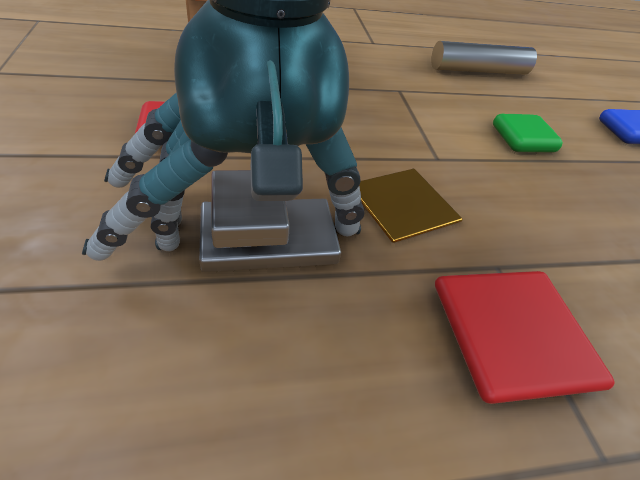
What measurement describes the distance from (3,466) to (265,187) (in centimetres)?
19.1

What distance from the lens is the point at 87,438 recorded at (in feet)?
0.671

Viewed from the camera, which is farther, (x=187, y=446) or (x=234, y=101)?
(x=187, y=446)

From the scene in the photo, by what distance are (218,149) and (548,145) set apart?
38.3 centimetres

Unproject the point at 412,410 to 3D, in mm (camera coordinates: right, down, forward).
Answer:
(54, 100, 235)

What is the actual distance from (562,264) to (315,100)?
10.19 inches

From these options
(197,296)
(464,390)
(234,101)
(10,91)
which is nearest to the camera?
(234,101)

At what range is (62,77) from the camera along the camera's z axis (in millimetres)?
428

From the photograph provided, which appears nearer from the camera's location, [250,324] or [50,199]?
[250,324]

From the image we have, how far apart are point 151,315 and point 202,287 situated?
0.036m

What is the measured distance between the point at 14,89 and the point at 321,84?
14.71 inches

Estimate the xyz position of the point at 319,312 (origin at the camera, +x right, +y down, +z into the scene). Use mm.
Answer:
(0, 49, 272)

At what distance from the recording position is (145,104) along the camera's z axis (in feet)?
1.256

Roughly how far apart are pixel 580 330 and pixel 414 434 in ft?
0.444

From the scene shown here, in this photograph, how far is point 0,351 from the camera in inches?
8.99

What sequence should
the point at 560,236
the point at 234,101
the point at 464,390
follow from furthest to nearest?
the point at 560,236
the point at 464,390
the point at 234,101

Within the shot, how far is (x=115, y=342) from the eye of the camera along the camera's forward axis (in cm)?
24.0

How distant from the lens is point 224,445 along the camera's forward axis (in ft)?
0.690

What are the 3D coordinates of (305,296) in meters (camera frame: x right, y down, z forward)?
(-0.010, 0.039, 0.279)

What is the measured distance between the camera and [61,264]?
0.893ft

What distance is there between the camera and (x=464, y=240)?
33.7 cm

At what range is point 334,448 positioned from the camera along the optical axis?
21.6 centimetres
